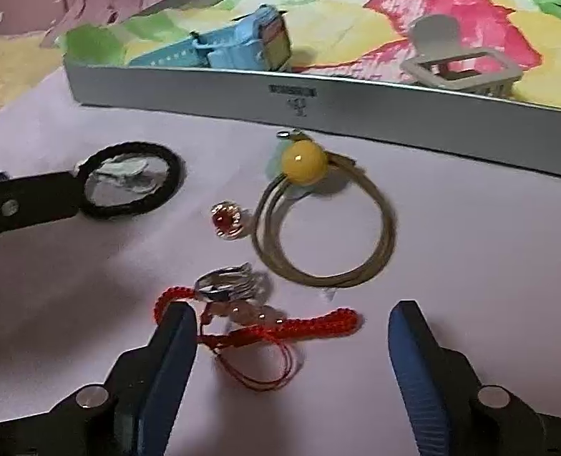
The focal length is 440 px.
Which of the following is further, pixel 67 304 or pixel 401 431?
pixel 67 304

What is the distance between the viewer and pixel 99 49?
28.9 centimetres

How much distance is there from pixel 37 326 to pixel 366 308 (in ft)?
0.396

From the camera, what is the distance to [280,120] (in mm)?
216

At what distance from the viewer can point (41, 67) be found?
4.367ft

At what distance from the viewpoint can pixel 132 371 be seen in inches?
3.34

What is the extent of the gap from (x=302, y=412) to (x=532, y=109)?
5.60 inches

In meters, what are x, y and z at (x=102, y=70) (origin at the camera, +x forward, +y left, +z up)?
(0.243, 0.110, 0.095)

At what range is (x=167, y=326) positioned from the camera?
0.336 ft

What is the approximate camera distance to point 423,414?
0.083 m

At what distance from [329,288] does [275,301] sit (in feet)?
0.061

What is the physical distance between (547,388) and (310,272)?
0.292 ft

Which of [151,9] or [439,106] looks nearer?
[439,106]

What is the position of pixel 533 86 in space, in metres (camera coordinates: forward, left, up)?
(0.226, -0.154, 0.084)

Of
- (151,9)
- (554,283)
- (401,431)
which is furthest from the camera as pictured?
(151,9)

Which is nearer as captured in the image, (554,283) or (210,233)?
(554,283)

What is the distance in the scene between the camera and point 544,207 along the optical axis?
16.0cm

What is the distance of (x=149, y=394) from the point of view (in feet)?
0.259

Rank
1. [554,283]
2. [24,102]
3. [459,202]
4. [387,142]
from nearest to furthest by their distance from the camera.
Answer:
1. [554,283]
2. [459,202]
3. [387,142]
4. [24,102]

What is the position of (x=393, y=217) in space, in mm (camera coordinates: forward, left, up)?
(168, -44, 4)

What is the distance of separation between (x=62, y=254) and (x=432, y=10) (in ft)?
1.078

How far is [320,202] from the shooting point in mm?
178

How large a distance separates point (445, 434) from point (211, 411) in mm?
72
